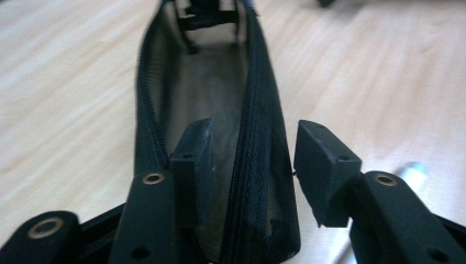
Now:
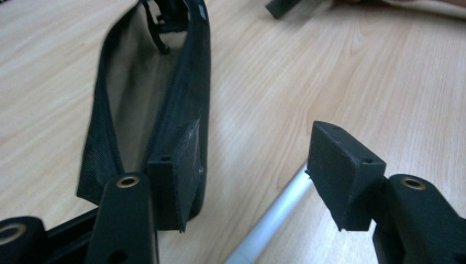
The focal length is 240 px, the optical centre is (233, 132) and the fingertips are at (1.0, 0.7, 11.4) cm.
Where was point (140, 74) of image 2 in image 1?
[171, 79]
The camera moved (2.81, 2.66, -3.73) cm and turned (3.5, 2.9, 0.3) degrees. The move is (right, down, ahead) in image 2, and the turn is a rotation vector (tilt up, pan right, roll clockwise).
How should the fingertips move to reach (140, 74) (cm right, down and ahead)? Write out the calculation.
In image 1: (171, 79)
Lens distortion: small
With the camera's turn undone = (171, 79) rotated by (-3.5, -2.9, -0.3) degrees = (158, 94)
Shift in y = 94 − 74 = 20 px
Pixels from centre = 94 − 132 = -38 px
Depth = (focal length × move down − pixels from centre × move ahead) ÷ shift = (240 × 2.66 − (-38) × (-3.73)) ÷ 20 = (638.4 − 141.74) ÷ 20 = 496.66 ÷ 20 = 24.8 cm
Right of the camera = (x − centre x) × depth ÷ focal length = (140 − 233) × 24.8 ÷ 240 = -9.6 cm
Down from the camera = (y − centre y) × depth ÷ focal length = (74 − 132) × 24.8 ÷ 240 = -6.0 cm
Offset = (right, down, depth) − fingertips = (-9.6, -6.0, 24.8) − (1.0, 0.7, 11.4) = (-10.6, -6.7, 13.4) cm
Would closing now pinch that exact spot? no
